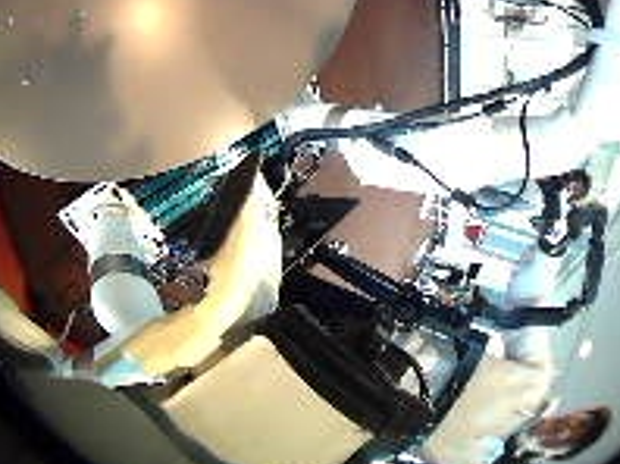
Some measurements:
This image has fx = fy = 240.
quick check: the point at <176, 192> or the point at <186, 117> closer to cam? the point at <186, 117>
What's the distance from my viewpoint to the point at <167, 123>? 288 mm
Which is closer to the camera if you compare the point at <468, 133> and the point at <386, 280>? the point at <468, 133>
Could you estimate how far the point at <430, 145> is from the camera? 264 mm
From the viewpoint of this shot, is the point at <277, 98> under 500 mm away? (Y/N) Y
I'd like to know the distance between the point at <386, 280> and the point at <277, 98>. 627 mm
